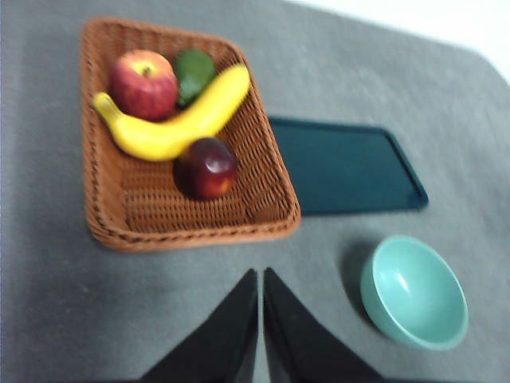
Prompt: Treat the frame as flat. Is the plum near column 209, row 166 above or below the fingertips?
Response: above

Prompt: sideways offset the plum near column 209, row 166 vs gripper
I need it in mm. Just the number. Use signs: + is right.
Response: -51

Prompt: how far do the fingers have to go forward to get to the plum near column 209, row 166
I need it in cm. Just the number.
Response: 22.9

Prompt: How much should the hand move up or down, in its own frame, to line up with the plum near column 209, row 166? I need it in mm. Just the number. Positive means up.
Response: -28

